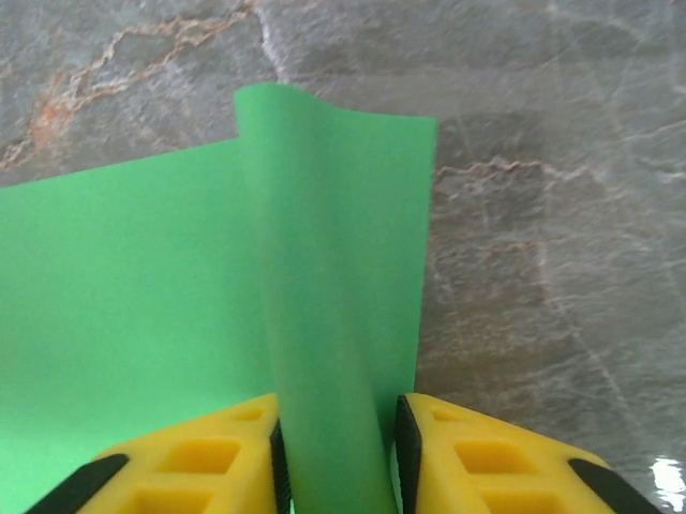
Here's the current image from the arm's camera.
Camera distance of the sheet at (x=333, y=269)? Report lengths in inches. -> Maybe 3.4 in.
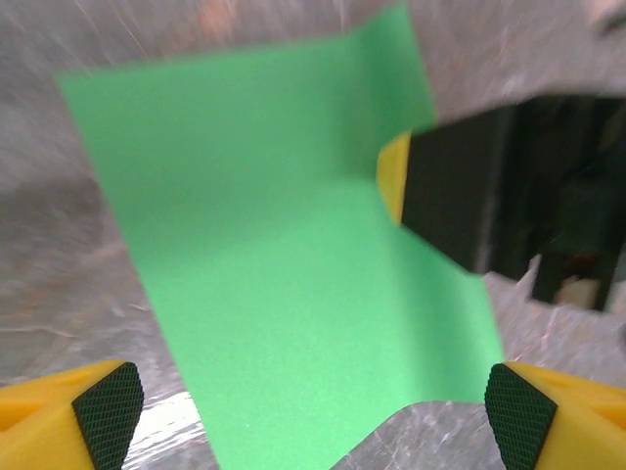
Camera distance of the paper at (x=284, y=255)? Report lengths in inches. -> Maybe 6.5 in.
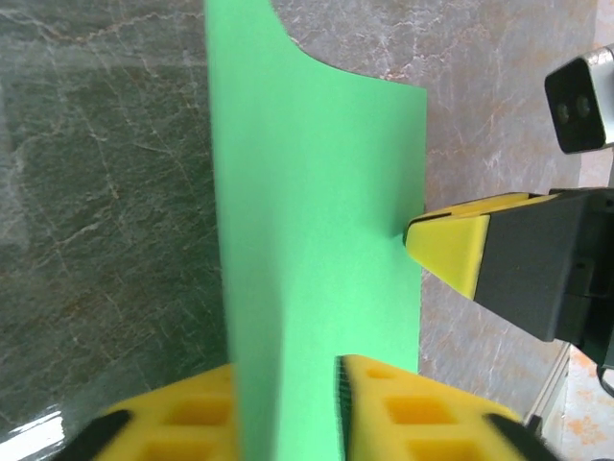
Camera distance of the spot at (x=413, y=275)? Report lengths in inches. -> Maybe 8.1 in.
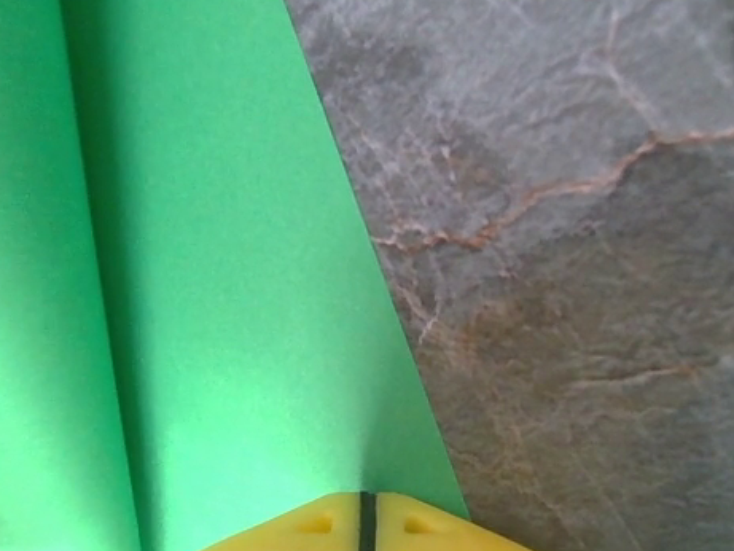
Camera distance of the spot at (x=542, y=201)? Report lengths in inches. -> Maybe 2.4 in.
